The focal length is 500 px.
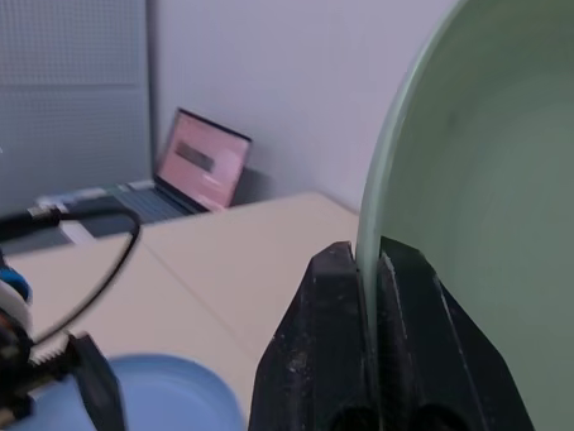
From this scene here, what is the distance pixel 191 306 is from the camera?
2.032 feet

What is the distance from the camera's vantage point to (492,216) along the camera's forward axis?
4.82 inches

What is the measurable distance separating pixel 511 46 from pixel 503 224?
0.146 feet

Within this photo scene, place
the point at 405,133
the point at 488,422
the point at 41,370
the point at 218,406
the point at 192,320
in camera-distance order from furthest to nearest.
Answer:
the point at 192,320 → the point at 218,406 → the point at 41,370 → the point at 405,133 → the point at 488,422

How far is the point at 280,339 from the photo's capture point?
70 millimetres

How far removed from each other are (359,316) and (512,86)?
0.087m

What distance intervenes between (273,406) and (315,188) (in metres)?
0.916

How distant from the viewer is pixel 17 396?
22.8 cm

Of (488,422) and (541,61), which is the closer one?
(488,422)

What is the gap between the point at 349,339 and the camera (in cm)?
6.7

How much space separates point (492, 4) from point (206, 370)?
45.1 centimetres

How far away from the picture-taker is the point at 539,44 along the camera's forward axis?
0.126 metres

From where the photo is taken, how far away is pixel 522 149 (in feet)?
0.420

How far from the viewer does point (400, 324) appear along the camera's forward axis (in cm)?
7.0

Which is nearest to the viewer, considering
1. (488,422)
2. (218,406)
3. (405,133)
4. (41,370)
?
(488,422)

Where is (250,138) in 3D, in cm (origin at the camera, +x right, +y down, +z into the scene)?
(-7.7, -16.8, 109.1)

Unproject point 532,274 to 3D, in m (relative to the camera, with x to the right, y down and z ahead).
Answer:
(0.064, 0.016, 0.128)

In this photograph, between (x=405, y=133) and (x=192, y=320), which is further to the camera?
(x=192, y=320)

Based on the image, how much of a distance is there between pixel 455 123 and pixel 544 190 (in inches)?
1.45

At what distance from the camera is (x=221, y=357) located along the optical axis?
1.770 ft

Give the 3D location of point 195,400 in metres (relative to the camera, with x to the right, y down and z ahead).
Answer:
(-0.085, 0.173, 0.473)

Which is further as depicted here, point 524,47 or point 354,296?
point 524,47
